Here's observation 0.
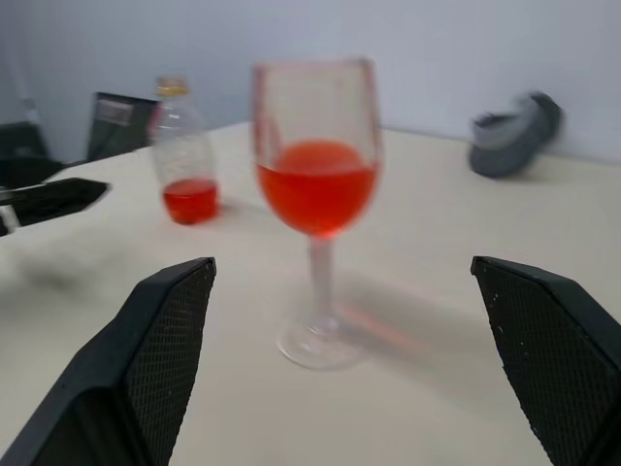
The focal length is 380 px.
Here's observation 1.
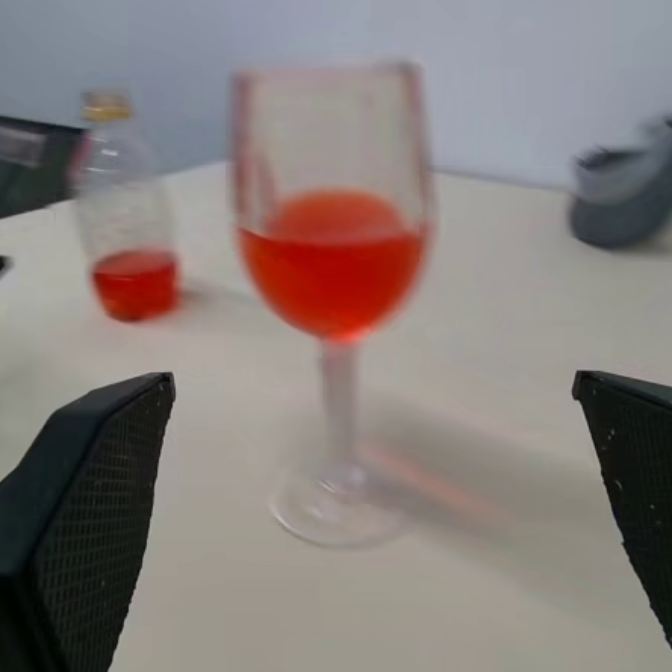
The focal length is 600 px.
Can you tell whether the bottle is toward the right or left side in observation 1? left
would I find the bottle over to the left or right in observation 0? left
